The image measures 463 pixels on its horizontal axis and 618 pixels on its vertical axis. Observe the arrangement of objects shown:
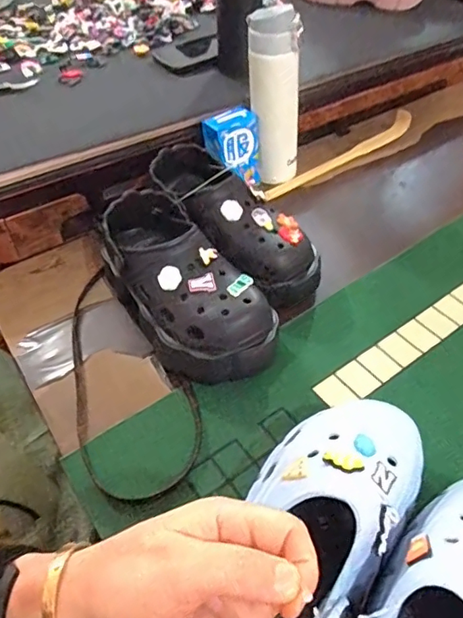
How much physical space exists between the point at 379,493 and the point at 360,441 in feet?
0.149

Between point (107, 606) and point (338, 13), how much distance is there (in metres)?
1.035

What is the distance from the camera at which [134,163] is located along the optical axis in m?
0.679

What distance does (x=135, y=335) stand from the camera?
583 mm

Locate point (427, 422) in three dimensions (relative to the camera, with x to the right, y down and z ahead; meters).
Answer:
(0.186, 0.107, 0.493)

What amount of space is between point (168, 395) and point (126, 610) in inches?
11.58

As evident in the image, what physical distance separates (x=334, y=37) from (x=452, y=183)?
37.8 centimetres

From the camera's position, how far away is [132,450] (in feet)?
1.581

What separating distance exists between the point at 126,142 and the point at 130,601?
22.15 inches

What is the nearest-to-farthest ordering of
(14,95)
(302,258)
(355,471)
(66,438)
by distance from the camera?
1. (355,471)
2. (66,438)
3. (302,258)
4. (14,95)

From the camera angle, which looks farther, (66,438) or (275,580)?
(66,438)

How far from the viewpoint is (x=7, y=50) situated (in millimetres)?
803

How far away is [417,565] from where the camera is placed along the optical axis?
30.9 centimetres

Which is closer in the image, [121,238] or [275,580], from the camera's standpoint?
[275,580]

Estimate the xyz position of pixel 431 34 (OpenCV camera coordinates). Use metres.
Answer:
(0.340, -0.466, 0.880)

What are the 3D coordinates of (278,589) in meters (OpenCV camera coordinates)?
(0.021, 0.122, 0.228)

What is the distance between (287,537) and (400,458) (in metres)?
0.164

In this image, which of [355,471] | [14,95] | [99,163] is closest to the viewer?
[355,471]

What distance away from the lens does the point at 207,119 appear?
2.265 ft

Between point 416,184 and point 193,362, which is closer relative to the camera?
point 193,362

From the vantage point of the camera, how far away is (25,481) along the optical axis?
0.491 metres

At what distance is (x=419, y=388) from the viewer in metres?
0.518

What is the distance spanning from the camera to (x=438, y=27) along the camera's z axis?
0.889m
